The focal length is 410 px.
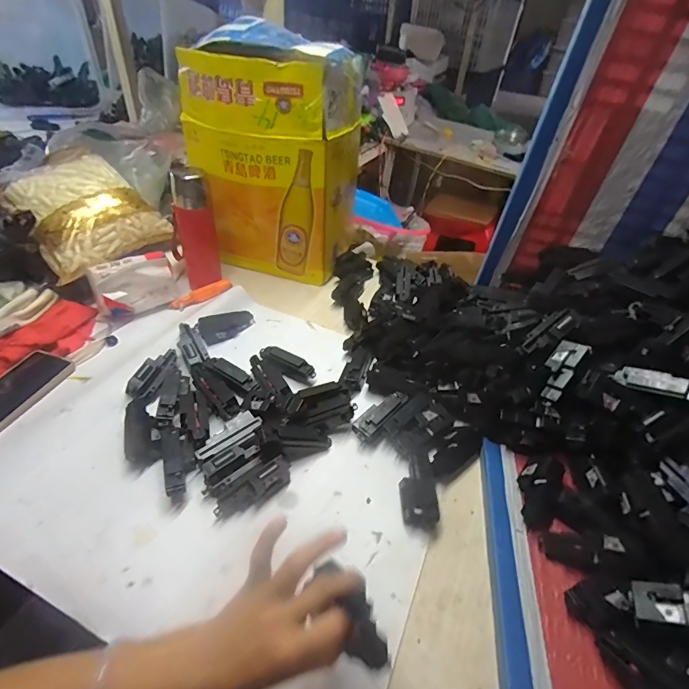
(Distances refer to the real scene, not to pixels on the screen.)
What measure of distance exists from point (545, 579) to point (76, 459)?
583 mm

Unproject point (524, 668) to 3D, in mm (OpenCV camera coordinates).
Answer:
(172, 310, 389)

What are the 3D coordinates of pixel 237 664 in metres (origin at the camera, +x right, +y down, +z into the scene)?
(-0.075, 0.226, 0.287)

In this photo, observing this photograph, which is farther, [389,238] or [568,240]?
[389,238]

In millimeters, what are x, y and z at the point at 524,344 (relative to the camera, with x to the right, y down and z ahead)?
(269, 0, 605)

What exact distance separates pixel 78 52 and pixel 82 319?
7.337 ft

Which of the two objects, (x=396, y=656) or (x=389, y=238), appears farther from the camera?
(x=389, y=238)

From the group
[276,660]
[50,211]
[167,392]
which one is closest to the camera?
[276,660]

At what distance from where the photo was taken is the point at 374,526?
0.496 m

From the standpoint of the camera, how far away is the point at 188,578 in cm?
44.4

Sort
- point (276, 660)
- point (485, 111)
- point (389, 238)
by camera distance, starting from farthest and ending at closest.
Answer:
point (485, 111)
point (389, 238)
point (276, 660)

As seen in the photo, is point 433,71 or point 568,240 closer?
point 568,240

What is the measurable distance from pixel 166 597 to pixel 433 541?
30.2cm

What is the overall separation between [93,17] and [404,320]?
2.206 m

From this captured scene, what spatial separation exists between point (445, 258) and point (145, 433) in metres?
0.848

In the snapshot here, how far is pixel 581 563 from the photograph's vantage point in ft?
1.464

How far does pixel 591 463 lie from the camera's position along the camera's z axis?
500 millimetres

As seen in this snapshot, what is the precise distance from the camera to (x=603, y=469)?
492mm

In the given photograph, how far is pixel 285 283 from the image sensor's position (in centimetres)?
89.9

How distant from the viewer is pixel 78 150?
2.572 ft

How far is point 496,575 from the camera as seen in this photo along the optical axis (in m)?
0.461

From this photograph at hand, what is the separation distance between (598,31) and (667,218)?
31.8 centimetres

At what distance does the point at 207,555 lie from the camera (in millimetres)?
462
